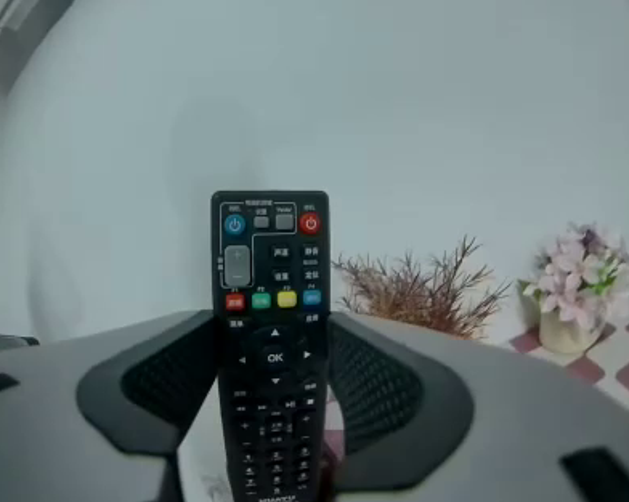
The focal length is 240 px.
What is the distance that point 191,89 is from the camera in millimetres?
439

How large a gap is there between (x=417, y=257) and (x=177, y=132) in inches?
22.79

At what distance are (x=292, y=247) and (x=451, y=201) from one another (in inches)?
16.02

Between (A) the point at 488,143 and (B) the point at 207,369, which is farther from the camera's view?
(A) the point at 488,143

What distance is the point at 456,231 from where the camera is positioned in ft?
1.360

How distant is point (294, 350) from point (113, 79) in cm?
90.4

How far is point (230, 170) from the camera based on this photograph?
1.505 ft

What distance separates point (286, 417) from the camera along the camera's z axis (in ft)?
0.350

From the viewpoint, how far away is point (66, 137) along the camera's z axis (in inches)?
21.10

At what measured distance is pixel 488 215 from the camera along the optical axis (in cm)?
40.1

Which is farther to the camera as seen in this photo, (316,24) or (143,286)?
(143,286)

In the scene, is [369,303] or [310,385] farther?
[369,303]

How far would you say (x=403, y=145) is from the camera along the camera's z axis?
40.2cm

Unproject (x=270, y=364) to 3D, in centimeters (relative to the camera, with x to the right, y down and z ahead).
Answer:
(-1.7, 4.9, 10.1)

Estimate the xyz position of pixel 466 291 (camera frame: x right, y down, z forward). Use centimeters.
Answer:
(22.3, 6.5, 34.8)

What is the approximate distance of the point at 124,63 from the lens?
17.83 inches

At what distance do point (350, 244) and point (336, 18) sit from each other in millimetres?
469

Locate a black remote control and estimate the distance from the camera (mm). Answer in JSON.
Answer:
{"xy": [268, 352], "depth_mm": 100}
